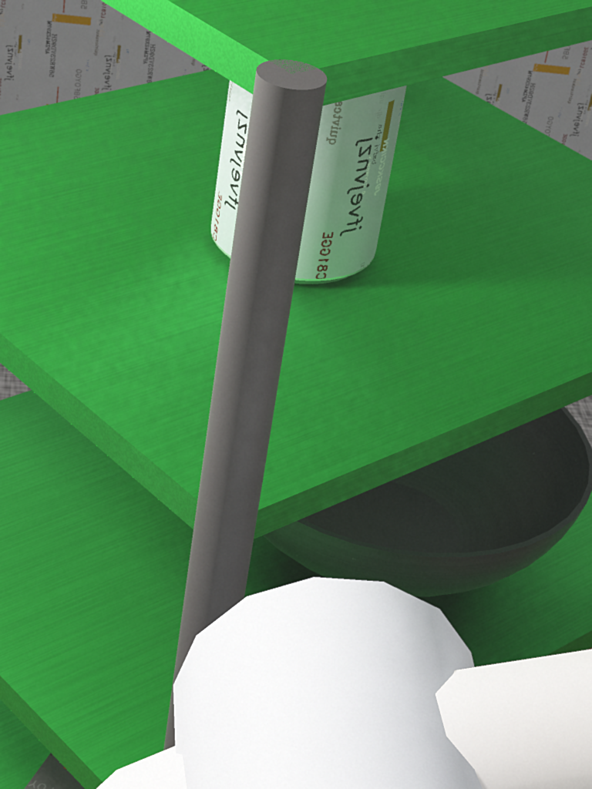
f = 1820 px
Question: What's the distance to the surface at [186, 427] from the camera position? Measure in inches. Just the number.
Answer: 27.0

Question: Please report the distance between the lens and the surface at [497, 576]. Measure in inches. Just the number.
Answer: 33.4

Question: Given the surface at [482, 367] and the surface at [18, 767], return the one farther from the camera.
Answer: surface at [18, 767]

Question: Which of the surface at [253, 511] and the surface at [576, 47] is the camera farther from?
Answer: surface at [576, 47]

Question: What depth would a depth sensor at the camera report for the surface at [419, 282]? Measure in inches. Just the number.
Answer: 31.6

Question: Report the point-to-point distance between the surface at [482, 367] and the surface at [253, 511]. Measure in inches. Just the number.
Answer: 6.3

